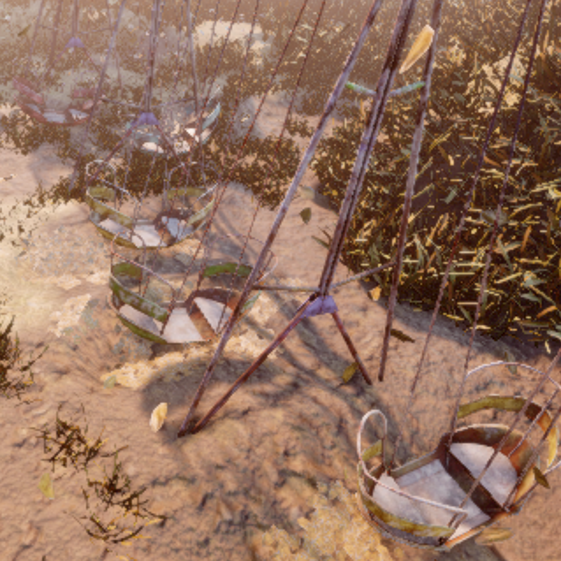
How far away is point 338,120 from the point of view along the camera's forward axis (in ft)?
56.1

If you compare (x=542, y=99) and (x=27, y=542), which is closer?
(x=27, y=542)

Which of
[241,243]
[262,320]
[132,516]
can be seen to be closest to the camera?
[132,516]

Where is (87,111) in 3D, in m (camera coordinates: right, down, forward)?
(-5.25, -4.58, 14.23)

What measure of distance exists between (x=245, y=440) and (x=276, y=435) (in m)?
0.43

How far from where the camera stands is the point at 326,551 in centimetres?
662

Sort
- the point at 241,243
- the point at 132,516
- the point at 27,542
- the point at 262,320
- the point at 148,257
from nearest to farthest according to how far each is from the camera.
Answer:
the point at 27,542, the point at 132,516, the point at 262,320, the point at 148,257, the point at 241,243

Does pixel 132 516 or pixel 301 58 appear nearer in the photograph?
pixel 132 516

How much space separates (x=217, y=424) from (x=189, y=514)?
45.4 inches

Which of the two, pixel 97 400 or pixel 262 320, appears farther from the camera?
pixel 262 320

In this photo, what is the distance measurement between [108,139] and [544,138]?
976 centimetres

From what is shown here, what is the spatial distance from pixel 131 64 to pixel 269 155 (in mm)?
8112

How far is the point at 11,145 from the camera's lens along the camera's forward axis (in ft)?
41.0

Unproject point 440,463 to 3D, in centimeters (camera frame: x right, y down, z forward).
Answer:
(180, 210, 730)

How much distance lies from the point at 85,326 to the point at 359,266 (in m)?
5.18

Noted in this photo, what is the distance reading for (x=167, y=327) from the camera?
816cm

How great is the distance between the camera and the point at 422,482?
710 centimetres

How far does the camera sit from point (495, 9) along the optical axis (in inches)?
849

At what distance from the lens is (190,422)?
7.07 m

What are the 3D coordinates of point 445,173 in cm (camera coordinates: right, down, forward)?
(328, -225, 1200)

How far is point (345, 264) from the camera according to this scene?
35.3ft

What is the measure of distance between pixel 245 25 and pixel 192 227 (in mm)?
16774

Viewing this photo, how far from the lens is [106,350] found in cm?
823
